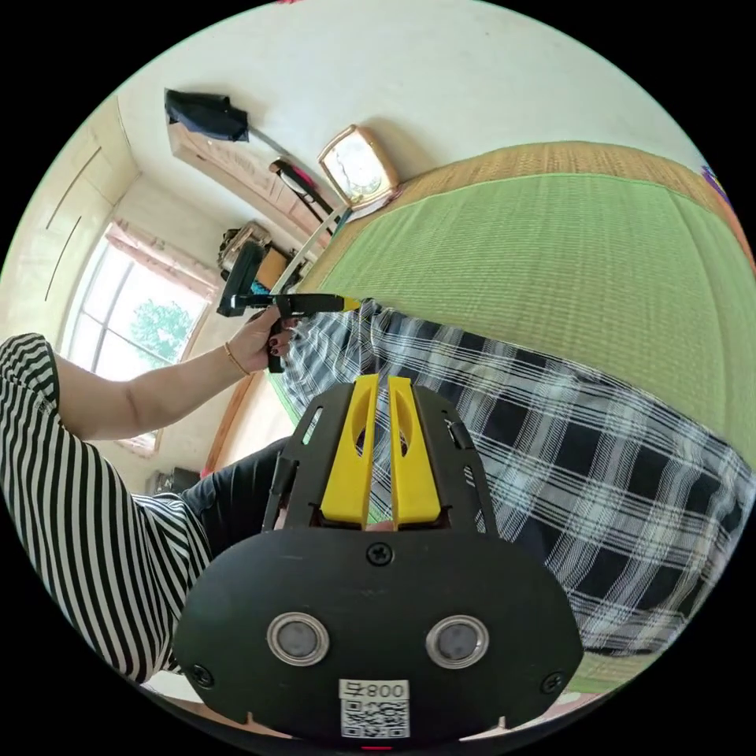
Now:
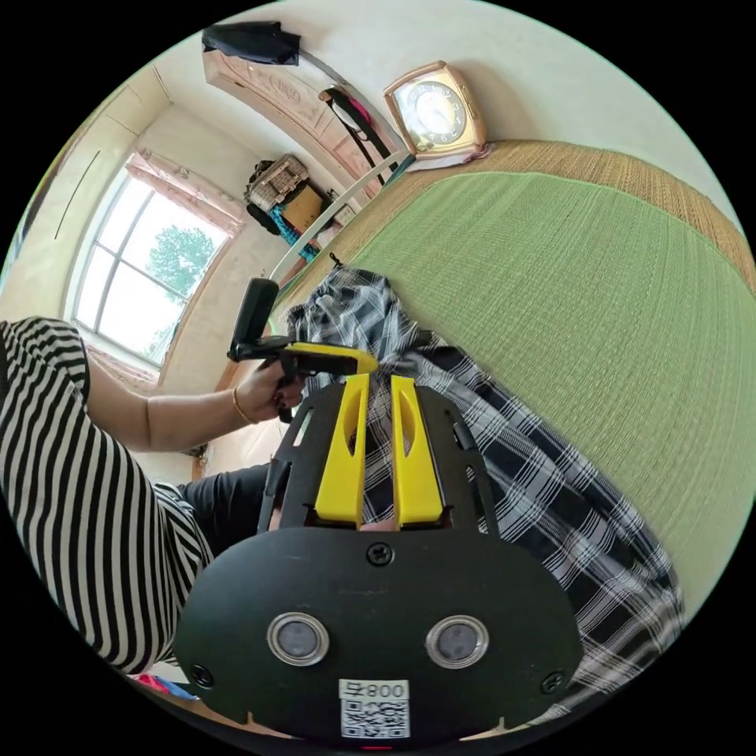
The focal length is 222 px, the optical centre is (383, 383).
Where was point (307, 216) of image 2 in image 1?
[275, 275]
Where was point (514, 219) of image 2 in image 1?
[412, 234]
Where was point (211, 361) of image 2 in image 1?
[204, 423]
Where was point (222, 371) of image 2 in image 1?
[216, 431]
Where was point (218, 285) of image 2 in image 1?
[203, 348]
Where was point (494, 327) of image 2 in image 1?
[398, 299]
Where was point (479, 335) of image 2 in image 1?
[390, 307]
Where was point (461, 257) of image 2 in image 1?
[380, 269]
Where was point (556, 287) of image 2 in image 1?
[433, 262]
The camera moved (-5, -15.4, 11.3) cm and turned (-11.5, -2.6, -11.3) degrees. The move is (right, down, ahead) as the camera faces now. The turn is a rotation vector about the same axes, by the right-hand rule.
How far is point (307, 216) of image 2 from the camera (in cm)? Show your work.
Match in image 1: (275, 275)
Lens distortion: too large to triangulate
Estimated depth ≈ 163.7 cm
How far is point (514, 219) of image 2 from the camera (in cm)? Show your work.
Match in image 1: (412, 234)
Lens distortion: too large to triangulate
Estimated depth ≈ 26.9 cm
